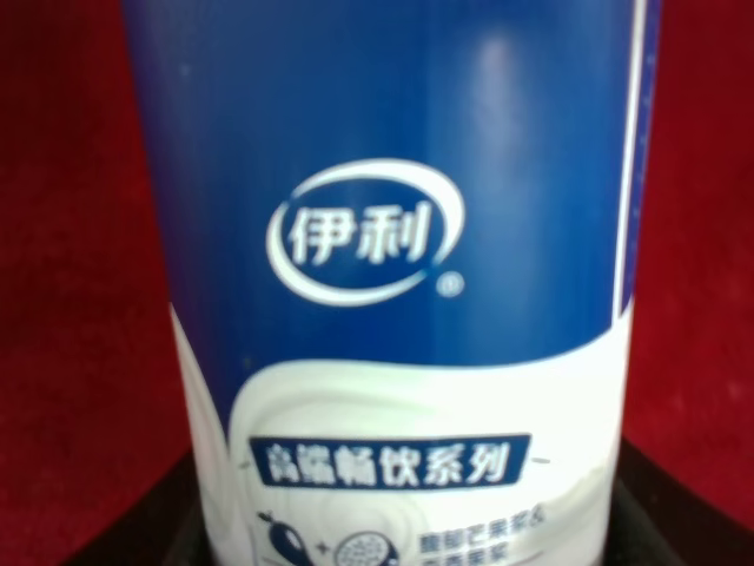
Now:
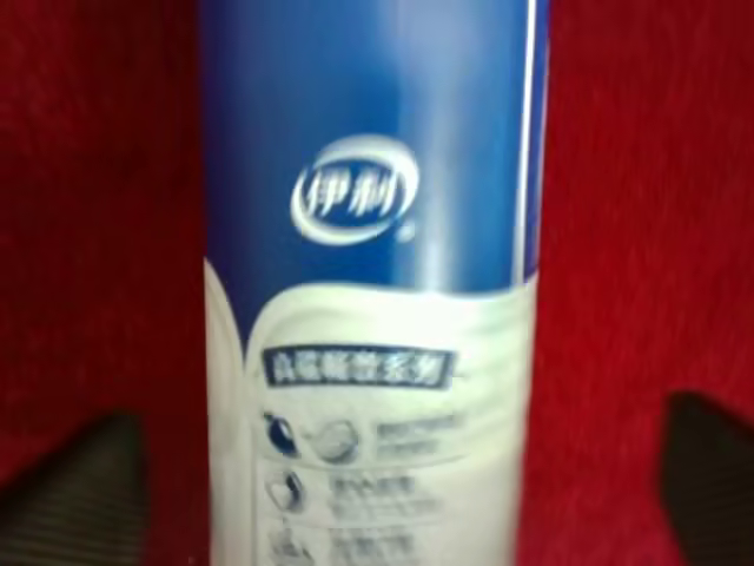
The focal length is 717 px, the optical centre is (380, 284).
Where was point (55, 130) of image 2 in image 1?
[96, 145]
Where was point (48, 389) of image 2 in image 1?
[108, 324]
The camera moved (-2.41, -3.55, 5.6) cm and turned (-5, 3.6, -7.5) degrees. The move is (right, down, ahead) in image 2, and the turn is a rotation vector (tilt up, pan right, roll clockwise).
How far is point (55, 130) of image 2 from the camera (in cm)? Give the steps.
Match in image 1: (96, 145)
Lens distortion: small
With the camera's turn undone = (96, 145) rotated by (5, -3.6, 7.5) degrees = (61, 33)
Parallax in y = 33 − 130 = -97 px
Pixels from centre = 33 − 284 = -251 px
Depth = (focal length × move down − pixels from centre × move ahead) ÷ parallax = (717 × (-3.55) − (-251) × 5.6) ÷ (-97) = (-2545.35 − (-1405.6)) ÷ (-97) = -1139.75 ÷ (-97) = 11.8 cm
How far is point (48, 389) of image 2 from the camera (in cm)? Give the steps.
Match in image 1: (108, 324)
Lens distortion: small
With the camera's turn undone = (108, 324) rotated by (5, -3.6, 7.5) degrees = (56, 222)
Parallax in y = 222 − 389 = -167 px
Pixels from centre = 222 − 284 = -62 px
Depth = (focal length × move down − pixels from centre × move ahead) ÷ parallax = (717 × (-3.55) − (-62) × 5.6) ÷ (-167) = (-2545.35 − (-347.2)) ÷ (-167) = -2198.15 ÷ (-167) = 13.2 cm
